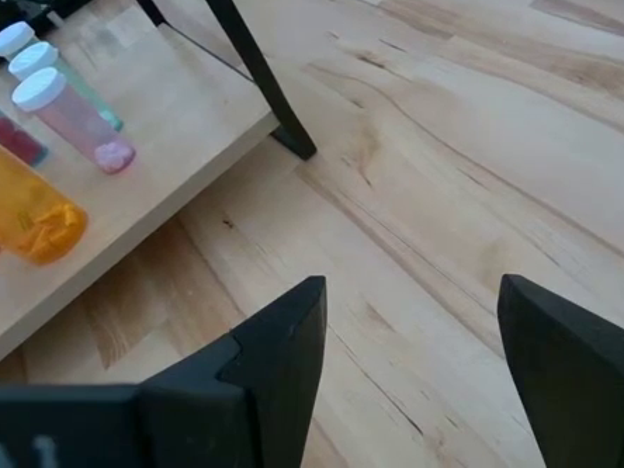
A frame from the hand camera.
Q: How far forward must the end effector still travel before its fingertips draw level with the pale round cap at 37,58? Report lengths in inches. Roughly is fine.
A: 7 in more.
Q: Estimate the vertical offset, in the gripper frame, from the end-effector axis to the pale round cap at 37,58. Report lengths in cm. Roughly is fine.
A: Move the gripper 5 cm up.
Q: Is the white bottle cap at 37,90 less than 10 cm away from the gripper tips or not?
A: Nope.
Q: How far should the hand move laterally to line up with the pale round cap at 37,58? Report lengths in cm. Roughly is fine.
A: It's 20 cm to the left.
